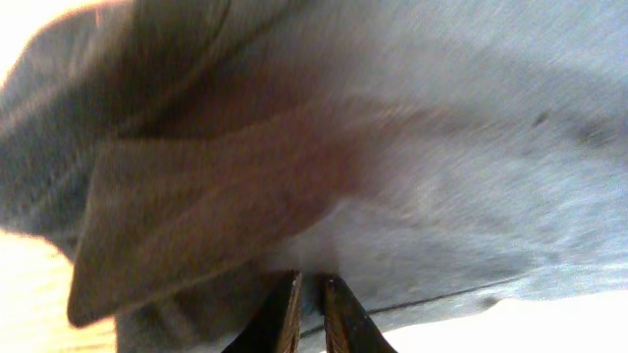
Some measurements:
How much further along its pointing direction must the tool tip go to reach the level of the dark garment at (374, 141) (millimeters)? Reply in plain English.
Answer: Moving straight along its axis, the tool tip reaches the level of the dark garment at (374, 141) after 11 mm.
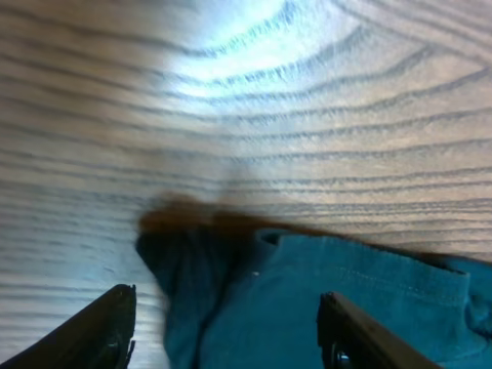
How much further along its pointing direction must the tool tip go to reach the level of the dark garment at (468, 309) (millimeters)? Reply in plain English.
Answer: Moving straight along its axis, the tool tip reaches the level of the dark garment at (468, 309) after 57 mm.
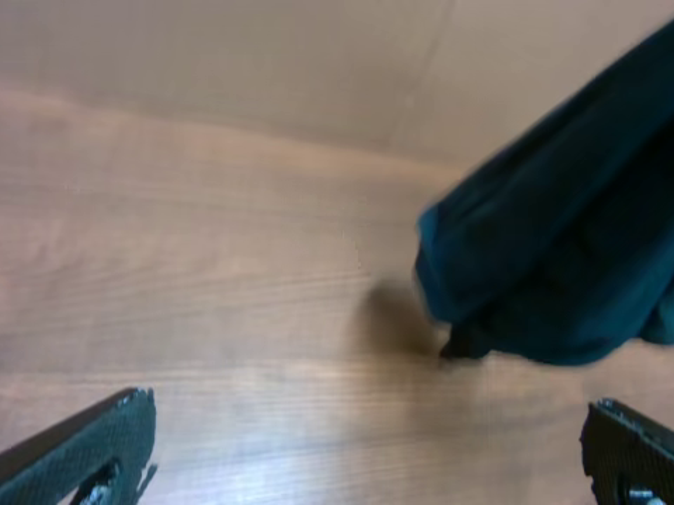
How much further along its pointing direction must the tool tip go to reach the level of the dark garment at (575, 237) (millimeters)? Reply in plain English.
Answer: Moving straight along its axis, the tool tip reaches the level of the dark garment at (575, 237) after 190 mm.
